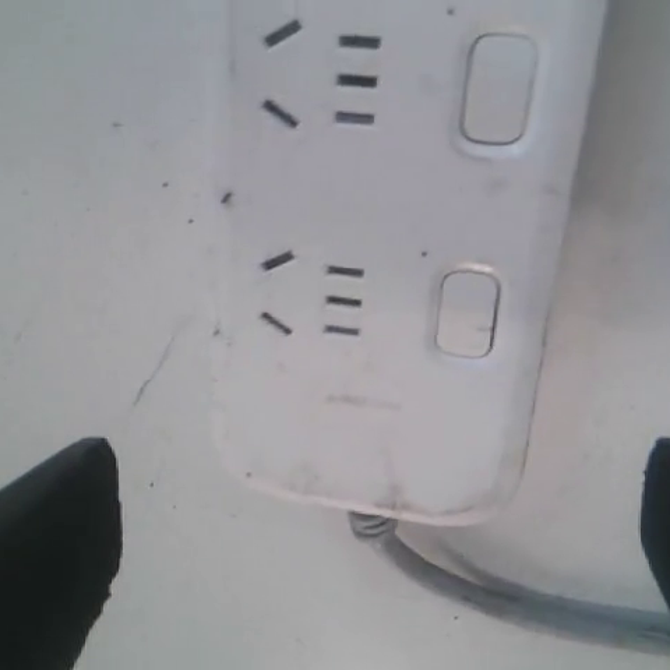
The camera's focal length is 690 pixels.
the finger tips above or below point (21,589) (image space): Above.
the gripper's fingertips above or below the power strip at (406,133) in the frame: Below.
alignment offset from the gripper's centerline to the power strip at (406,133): 0.4 centimetres right; 5.7 centimetres up.
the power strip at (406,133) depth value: 12.5 centimetres.
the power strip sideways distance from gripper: 0.4 centimetres right.
